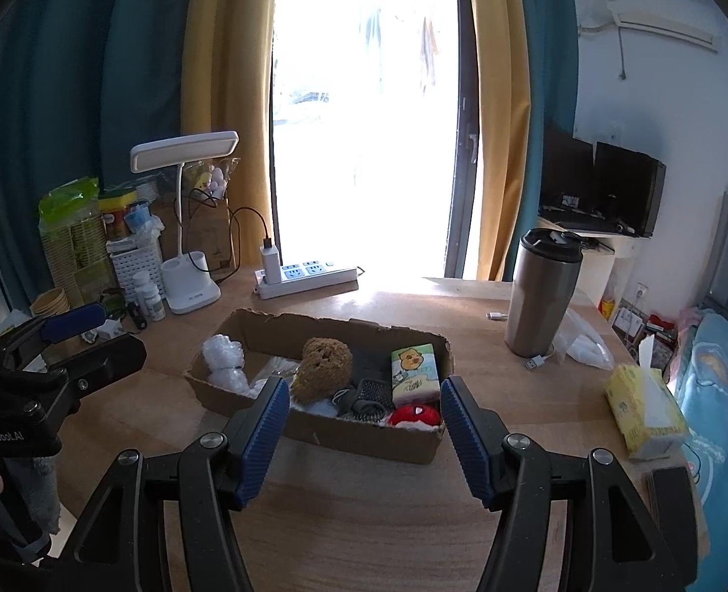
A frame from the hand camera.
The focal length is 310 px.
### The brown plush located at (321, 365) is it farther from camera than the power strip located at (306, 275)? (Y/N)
N

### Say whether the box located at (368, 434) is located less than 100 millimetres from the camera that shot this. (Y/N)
N

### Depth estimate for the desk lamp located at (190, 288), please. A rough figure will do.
50 centimetres

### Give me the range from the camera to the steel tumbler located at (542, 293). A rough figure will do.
33 centimetres

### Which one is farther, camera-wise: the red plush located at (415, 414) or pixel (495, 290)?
pixel (495, 290)

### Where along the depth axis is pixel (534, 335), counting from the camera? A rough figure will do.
36 centimetres

